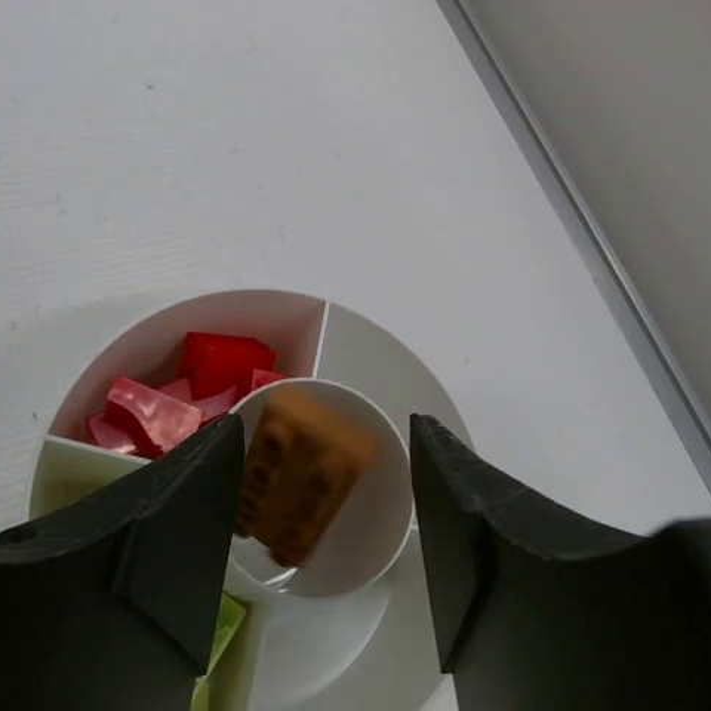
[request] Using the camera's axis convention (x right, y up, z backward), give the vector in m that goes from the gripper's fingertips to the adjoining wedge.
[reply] (-0.030, 0.034, -0.061)
